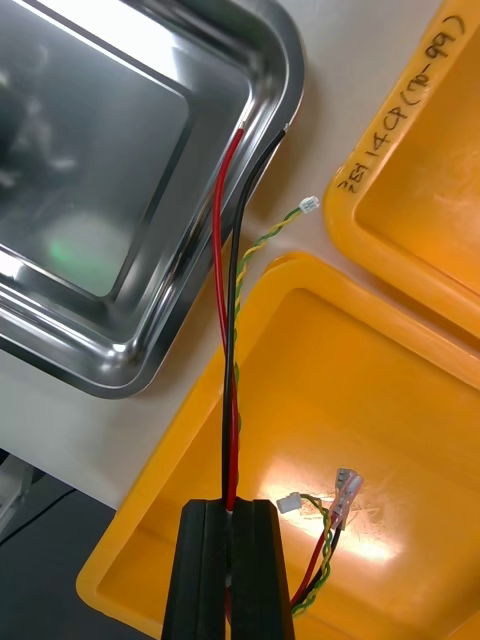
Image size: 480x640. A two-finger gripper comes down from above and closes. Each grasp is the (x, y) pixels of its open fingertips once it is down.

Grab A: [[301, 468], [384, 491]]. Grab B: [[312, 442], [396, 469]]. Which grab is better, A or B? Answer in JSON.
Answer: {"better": "A", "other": "misses"}

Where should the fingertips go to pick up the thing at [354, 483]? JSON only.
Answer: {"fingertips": [[299, 473], [385, 490]]}

